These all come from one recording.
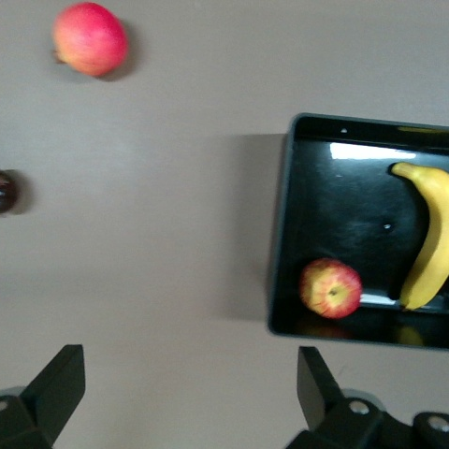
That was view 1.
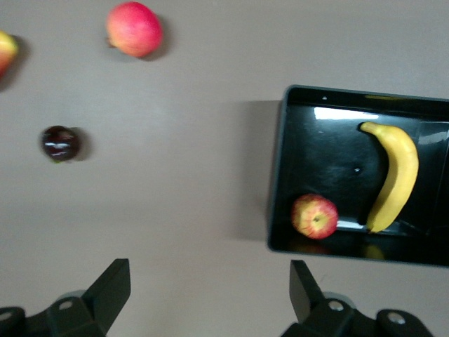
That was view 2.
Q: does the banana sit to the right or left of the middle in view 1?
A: right
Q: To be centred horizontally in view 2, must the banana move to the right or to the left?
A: left
